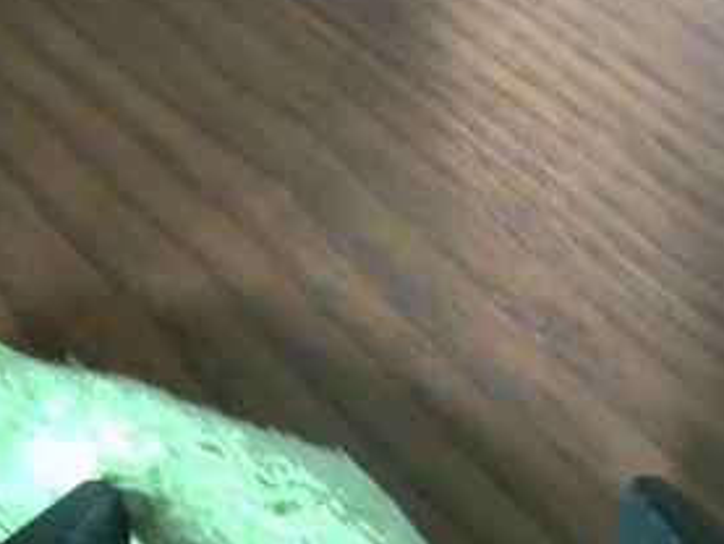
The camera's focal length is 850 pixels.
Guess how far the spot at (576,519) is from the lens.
134 millimeters
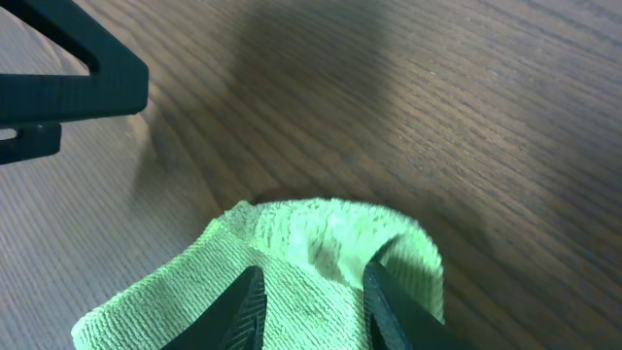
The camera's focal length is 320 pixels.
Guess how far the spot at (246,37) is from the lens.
215 millimeters
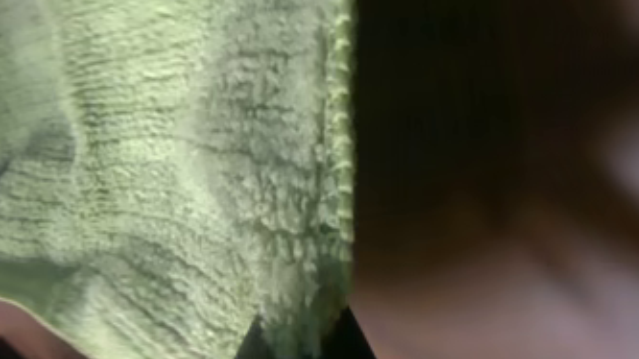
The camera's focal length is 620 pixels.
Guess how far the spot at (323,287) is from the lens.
96 millimeters
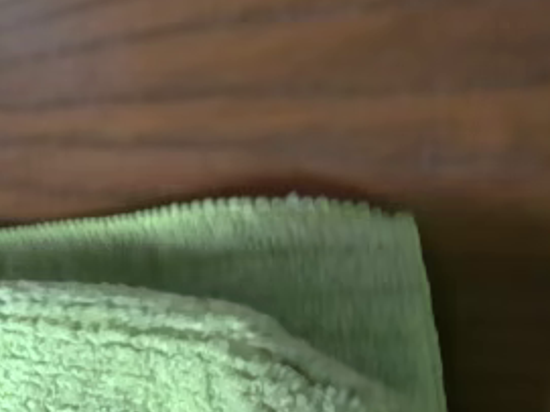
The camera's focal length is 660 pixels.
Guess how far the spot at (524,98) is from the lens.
122 millimeters
